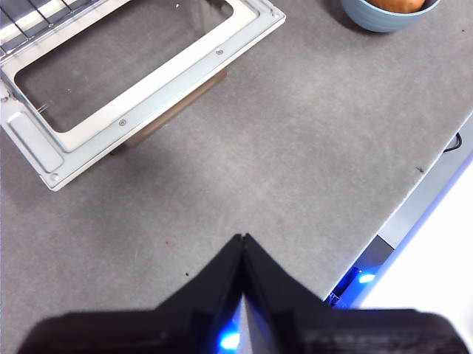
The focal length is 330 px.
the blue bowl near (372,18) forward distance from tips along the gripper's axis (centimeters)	31.0
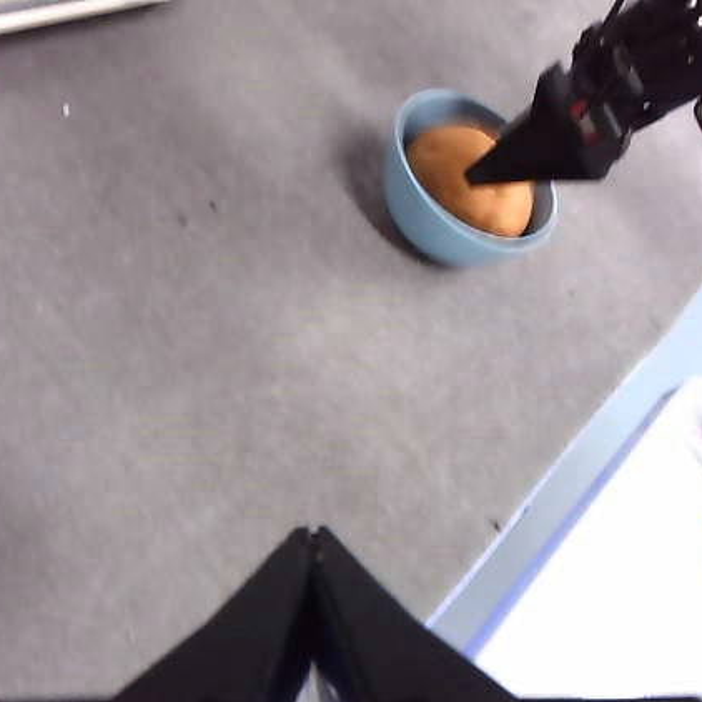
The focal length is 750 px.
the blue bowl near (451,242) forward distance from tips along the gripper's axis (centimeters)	36.5
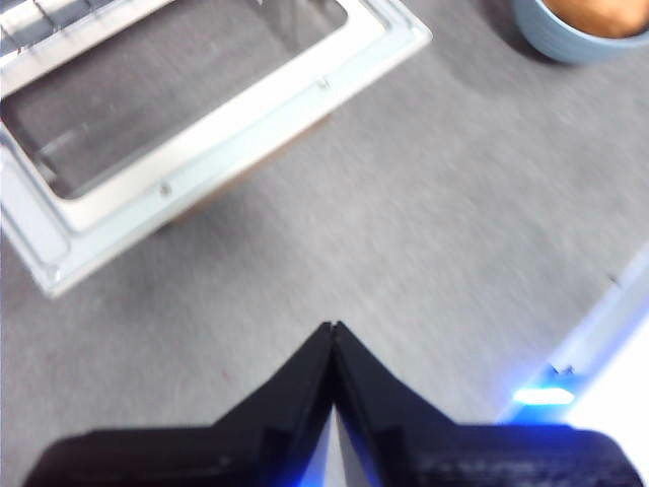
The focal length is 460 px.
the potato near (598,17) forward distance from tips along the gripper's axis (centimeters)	27.2
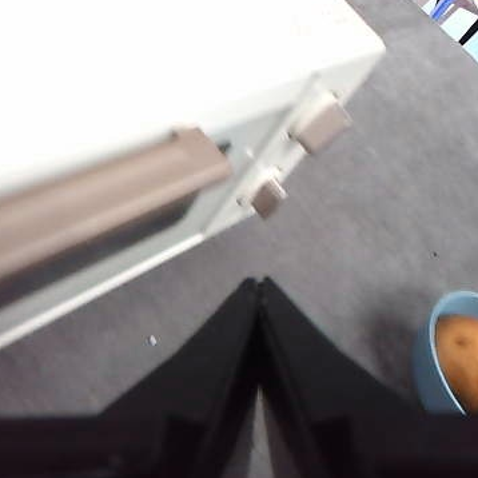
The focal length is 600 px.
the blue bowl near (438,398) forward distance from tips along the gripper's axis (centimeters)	23.9
